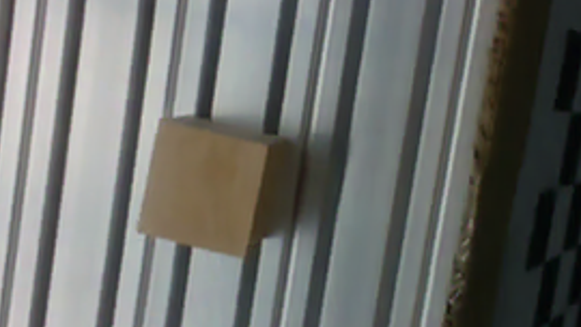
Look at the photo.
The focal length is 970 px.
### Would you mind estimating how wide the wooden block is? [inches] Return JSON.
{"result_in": 2.4}

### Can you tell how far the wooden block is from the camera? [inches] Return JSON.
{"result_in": 19.4}

